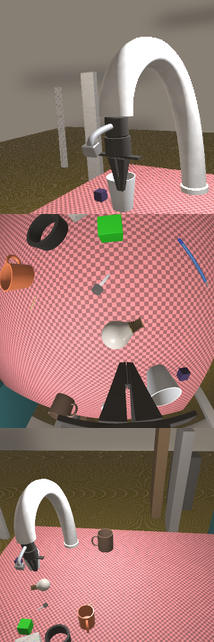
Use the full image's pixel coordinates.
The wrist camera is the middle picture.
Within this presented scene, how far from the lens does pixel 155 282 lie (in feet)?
0.680

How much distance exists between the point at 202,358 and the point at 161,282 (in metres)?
0.289

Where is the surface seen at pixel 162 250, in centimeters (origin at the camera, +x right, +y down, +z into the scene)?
(11.4, -15.3, 18.1)

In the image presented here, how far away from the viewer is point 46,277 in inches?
9.16

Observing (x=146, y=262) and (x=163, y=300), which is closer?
(x=146, y=262)

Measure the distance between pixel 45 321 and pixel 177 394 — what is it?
39.8 cm

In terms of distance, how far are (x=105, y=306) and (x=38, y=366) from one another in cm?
34.9

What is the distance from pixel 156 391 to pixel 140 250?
30.4 cm

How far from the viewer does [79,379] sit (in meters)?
0.328

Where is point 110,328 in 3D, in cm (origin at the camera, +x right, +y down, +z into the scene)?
(0.6, 1.4, 20.3)

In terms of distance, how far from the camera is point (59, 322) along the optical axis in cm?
26.6

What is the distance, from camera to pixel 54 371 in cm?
33.4

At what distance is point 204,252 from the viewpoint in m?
0.158

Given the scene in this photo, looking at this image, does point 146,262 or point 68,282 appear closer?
point 146,262

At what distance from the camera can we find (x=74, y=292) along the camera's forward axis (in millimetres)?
237

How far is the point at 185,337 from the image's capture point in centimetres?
23.6

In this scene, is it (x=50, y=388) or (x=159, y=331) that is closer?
(x=159, y=331)
